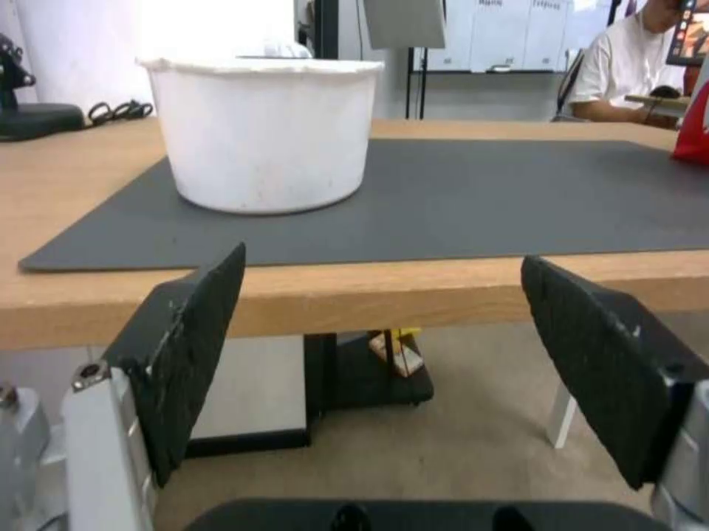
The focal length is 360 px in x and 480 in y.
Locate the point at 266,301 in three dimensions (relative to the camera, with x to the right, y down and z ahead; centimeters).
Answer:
(-5.7, 1.7, 23.4)

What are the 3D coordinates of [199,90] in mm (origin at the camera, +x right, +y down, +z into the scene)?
(-117, -100, 271)

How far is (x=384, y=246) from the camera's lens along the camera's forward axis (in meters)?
0.283

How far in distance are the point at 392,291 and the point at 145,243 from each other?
188mm

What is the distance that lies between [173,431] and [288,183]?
24.2cm

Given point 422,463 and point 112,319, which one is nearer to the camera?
point 112,319

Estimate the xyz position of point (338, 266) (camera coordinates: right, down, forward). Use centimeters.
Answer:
(-1.1, 0.0, 26.0)

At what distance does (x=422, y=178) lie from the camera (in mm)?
438

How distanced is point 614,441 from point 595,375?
12mm

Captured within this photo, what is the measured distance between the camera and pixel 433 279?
25.1 cm

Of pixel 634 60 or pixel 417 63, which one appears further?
pixel 417 63

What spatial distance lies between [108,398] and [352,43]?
3077mm

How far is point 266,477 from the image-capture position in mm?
1050

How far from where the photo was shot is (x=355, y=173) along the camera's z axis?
1.193 feet

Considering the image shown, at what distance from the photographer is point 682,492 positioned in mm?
69

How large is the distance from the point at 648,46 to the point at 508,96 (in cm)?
129.2

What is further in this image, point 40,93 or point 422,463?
point 422,463

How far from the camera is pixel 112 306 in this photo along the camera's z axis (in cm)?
22.3

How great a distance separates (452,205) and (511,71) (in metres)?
3.052

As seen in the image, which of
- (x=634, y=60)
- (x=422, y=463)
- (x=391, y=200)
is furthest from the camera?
(x=634, y=60)

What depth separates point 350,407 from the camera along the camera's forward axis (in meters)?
1.225

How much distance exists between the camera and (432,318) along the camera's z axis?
0.821ft

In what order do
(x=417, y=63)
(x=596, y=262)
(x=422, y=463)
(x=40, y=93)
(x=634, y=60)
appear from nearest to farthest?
(x=596, y=262) < (x=40, y=93) < (x=422, y=463) < (x=634, y=60) < (x=417, y=63)
